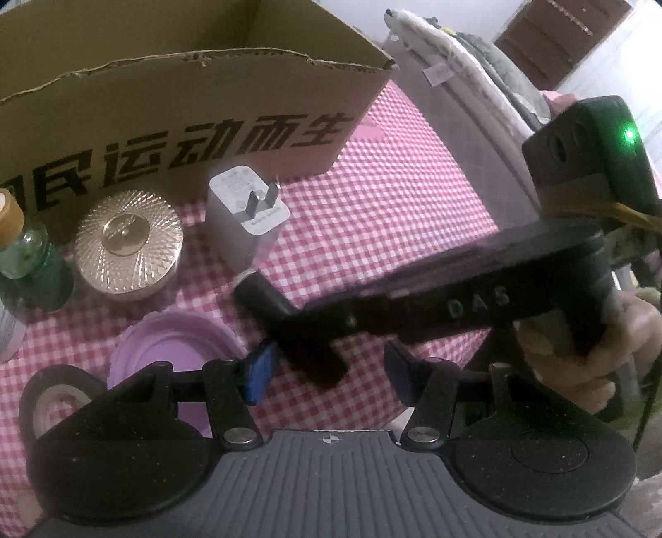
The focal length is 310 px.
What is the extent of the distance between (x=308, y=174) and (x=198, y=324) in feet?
0.466

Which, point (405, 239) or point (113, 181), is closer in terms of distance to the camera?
point (113, 181)

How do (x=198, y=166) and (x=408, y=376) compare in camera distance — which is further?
(x=198, y=166)

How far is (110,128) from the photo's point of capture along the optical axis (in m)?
0.094

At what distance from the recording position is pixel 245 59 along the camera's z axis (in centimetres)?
10.5

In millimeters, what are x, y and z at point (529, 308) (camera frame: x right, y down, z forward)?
(61, 12, 81)

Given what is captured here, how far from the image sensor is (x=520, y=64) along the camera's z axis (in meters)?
1.952

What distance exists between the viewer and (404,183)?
27.8cm

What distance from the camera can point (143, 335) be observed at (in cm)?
12.2

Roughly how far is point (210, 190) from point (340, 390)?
0.127 metres

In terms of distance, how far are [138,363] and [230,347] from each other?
0.048 metres

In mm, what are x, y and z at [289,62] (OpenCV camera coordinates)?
(-20, -96, 118)

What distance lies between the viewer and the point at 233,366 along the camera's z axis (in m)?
0.096

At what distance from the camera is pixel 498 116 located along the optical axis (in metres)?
0.470

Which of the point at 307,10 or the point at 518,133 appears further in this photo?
the point at 518,133

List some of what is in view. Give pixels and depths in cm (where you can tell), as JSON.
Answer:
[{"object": "black cylinder", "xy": [265, 302], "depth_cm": 15.6}, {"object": "tape roll", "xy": [54, 397]}, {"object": "green glass bottle", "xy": [25, 257]}, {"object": "cardboard box", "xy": [166, 83], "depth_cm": 9.4}, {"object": "white charger", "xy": [244, 215], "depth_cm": 14.1}, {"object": "gold-lidded jar", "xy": [128, 240], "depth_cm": 11.5}]

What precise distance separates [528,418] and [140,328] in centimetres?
14.9

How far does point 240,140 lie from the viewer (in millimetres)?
154
